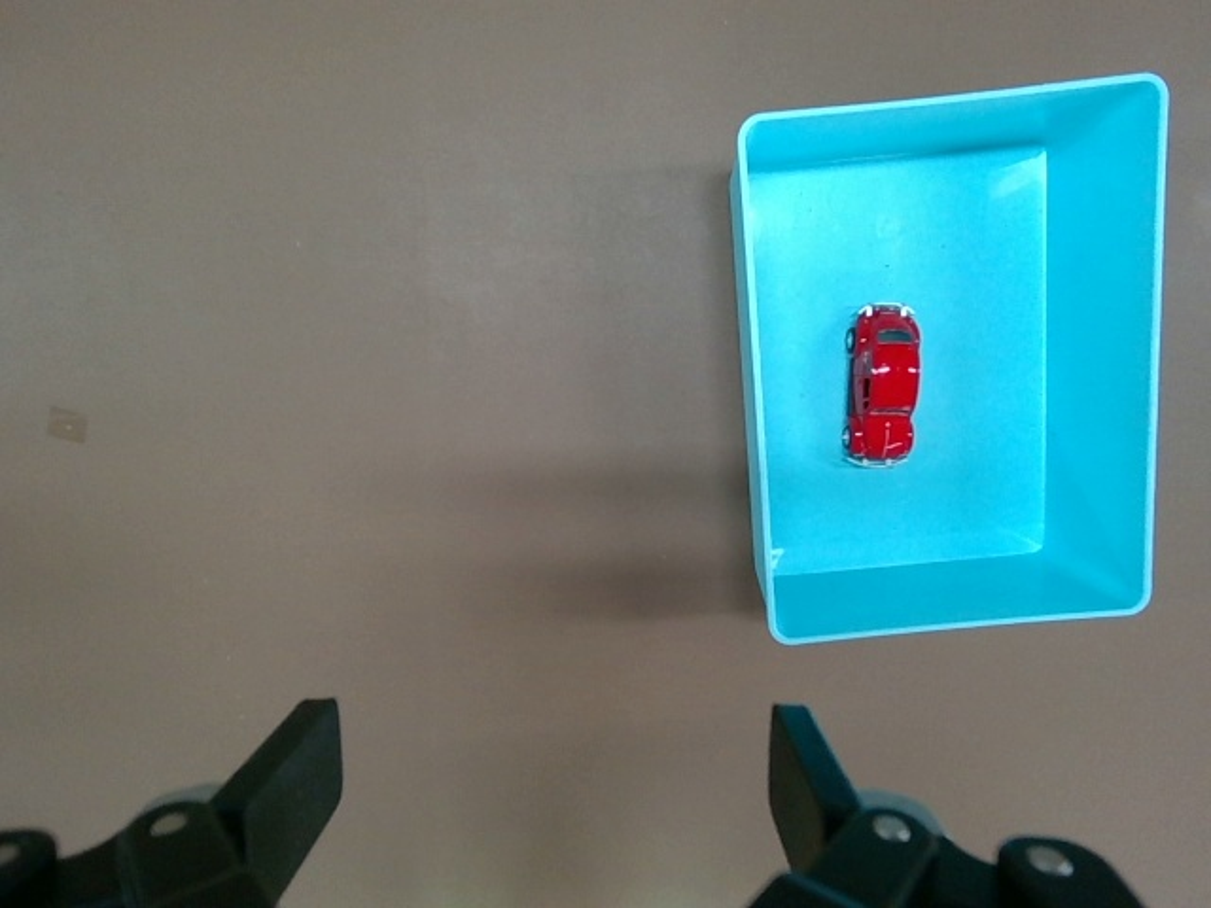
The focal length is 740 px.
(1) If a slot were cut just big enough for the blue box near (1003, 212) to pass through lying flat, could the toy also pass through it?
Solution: Yes
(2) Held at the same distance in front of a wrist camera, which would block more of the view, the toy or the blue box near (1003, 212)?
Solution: The blue box
